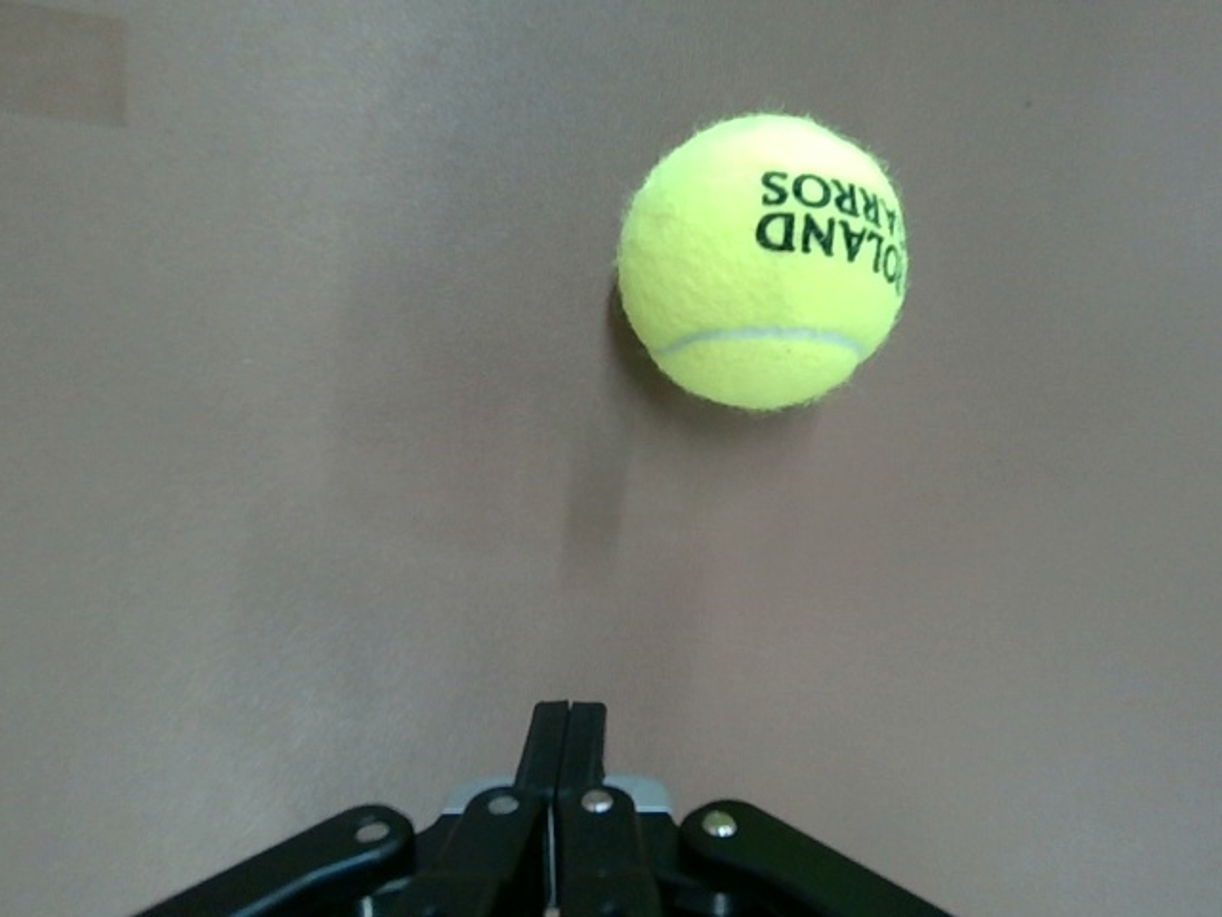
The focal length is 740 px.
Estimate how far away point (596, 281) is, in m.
0.20
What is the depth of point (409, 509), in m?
0.20
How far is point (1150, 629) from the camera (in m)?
0.26
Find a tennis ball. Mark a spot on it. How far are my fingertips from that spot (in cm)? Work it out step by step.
Where the fingertips would meet: at (570, 746), depth ≈ 16.4 cm
Tennis ball: at (760, 239), depth ≈ 15.0 cm
Forward = object depth − fingertip depth = 15.0 − 16.4 = -1.4 cm
Right of the fingertips ≈ 3.9 cm
Down from the fingertips ≈ -10.8 cm
Straight-line distance = √(forward² + right² + down²) = √((-1.4)² + 3.9² + (-10.8)²) = 11.6 cm
